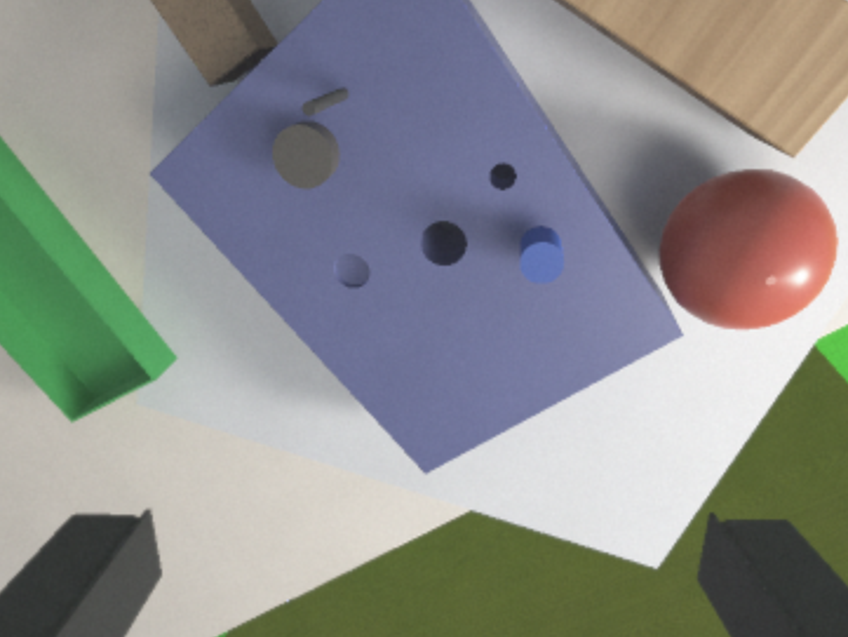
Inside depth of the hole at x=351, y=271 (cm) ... 0.4 centimeters
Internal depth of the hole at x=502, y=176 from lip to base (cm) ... 1.9 centimeters
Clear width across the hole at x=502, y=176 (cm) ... 1.1 centimeters
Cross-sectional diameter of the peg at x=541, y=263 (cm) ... 1.7 centimeters
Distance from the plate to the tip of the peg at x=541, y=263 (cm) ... 2.0 centimeters
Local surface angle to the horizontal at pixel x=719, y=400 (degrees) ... 0°
